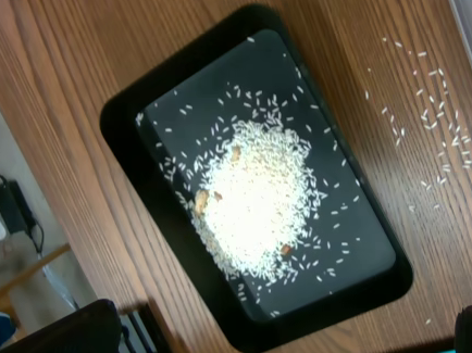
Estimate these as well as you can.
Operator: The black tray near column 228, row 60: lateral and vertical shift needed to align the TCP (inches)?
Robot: 2.2 inches to the left, 1.6 inches up
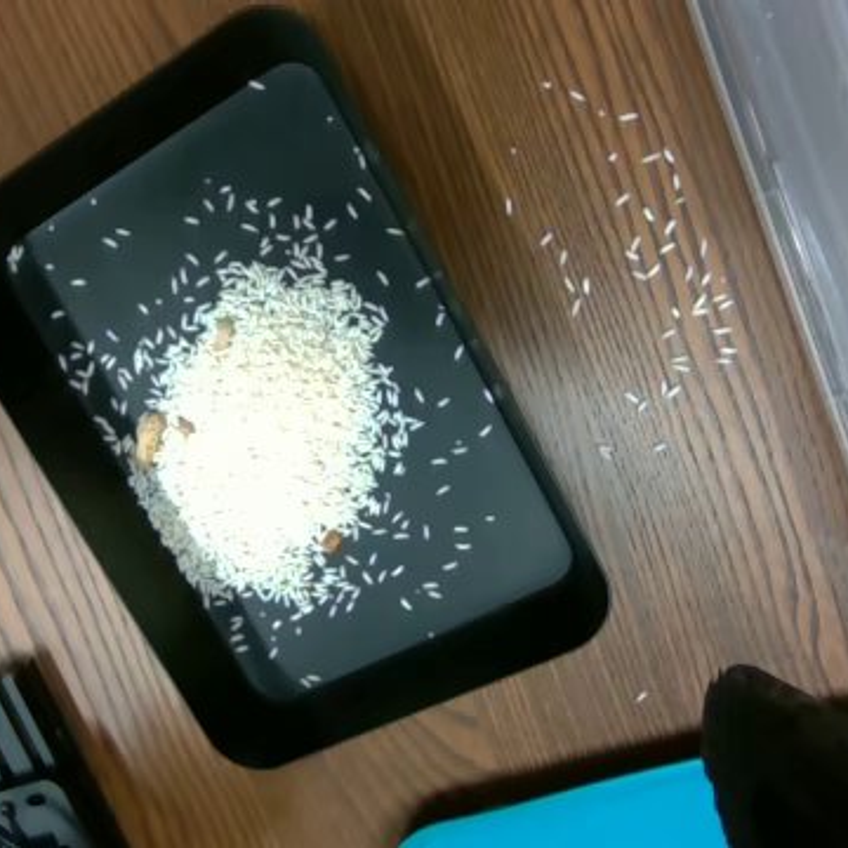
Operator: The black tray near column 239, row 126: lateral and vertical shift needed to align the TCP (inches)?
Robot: 1.7 inches to the left, 1.8 inches up
